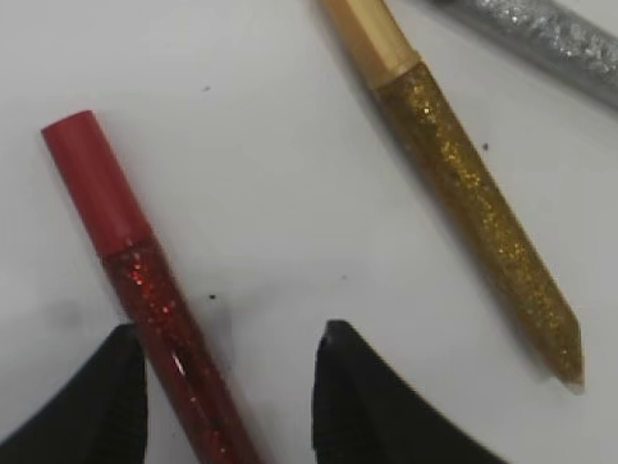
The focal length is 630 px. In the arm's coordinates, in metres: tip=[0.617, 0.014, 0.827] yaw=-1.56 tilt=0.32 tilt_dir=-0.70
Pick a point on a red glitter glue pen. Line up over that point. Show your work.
Red glitter glue pen: at (161, 324)
Where the gripper would land: (194, 285)
Gap right in the picture ≈ -0.010 m
Gap up in the picture ≈ -0.005 m
Picture right, in the arm's axes = (cos(yaw), sin(yaw)) = (cos(-1.56), sin(-1.56)) = (0.011, -1.000)
Picture up, in the arm's axes = (-sin(yaw), cos(yaw)) = (1.000, 0.011)
Move = gap right · picture right + gap up · picture up = -0.010 · (0.011, -1.000) + (-0.005) · (1.000, 0.011) = (-0.005, 0.010) m
New position = tip + move = (0.617, 0.014) + (-0.005, 0.010) = (0.612, 0.024) m
Length of the move = √((-0.005)² + 0.010²) = 0.011 m
Lined up before moving (within 0.02 m)? 0.011 < 0.02, so yes
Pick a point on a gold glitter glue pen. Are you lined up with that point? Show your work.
Gold glitter glue pen: at (449, 162)
Where the gripper would land: (194, 285)
Gap right in the picture ≈ 0.062 m
Gap up in the picture ≈ 0.030 m
Picture right, in the arm's axes = (cos(yaw), sin(yaw)) = (cos(-1.56), sin(-1.56)) = (0.011, -1.000)
Picture up, in the arm's axes = (-sin(yaw), cos(yaw)) = (1.000, 0.011)
Move = gap right · picture right + gap up · picture up = 0.062 · (0.011, -1.000) + 0.030 · (1.000, 0.011) = (0.031, -0.062) m
New position = tip + move = (0.617, 0.014) + (0.031, -0.062) = (0.648, -0.048) m
Length of the move = √(0.031² + (-0.062)²) = 0.069 m
Lined up (within 0.02 m)? 0.069 ≥ 0.02, so no
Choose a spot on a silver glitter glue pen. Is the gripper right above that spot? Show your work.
Silver glitter glue pen: at (494, 9)
Where the gripper would land: (194, 285)
Gap right in the picture ≈ 0.074 m
Gap up in the picture ≈ 0.067 m
Picture right, in the arm's axes = (cos(yaw), sin(yaw)) = (cos(-1.56), sin(-1.56)) = (0.011, -1.000)
Picture up, in the arm's axes = (-sin(yaw), cos(yaw)) = (1.000, 0.011)
Move = gap right · picture right + gap up · picture up = 0.074 · (0.011, -1.000) + 0.067 · (1.000, 0.011) = (0.068, -0.073) m
New position = tip + move = (0.617, 0.014) + (0.068, -0.073) = (0.685, -0.059) m
Length of the move = √(0.068² + (-0.073)²) = 0.100 m
Lined up (within 0.02 m)? 0.100 ≥ 0.02, so no
